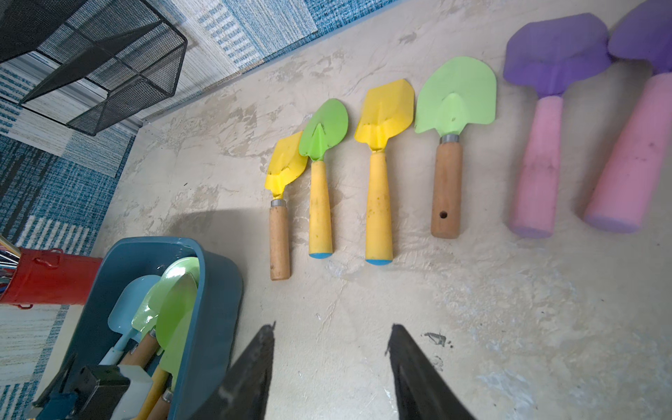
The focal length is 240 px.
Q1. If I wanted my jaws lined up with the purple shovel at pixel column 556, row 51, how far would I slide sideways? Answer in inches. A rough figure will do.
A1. right 7

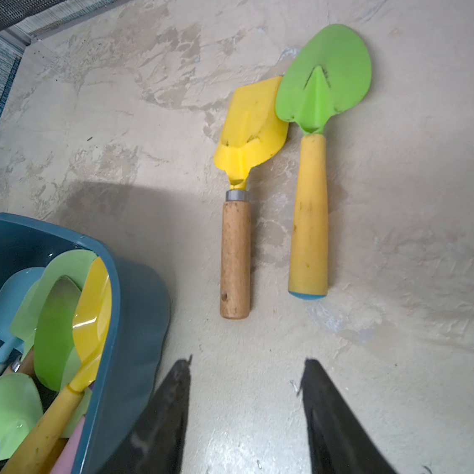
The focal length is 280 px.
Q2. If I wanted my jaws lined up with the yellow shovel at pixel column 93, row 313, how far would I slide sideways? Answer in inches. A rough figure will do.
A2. left 6

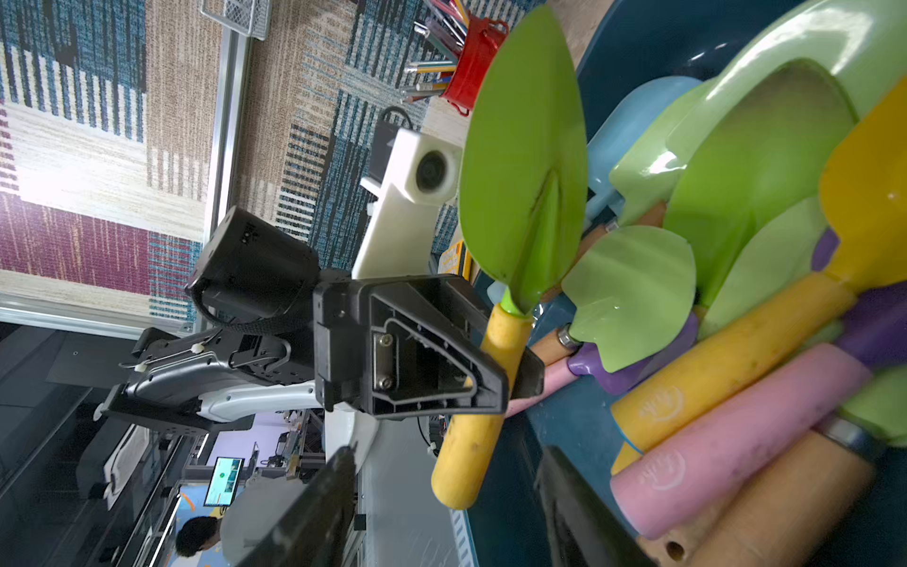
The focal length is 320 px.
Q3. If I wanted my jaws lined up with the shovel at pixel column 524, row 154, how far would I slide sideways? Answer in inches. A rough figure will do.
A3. right 1

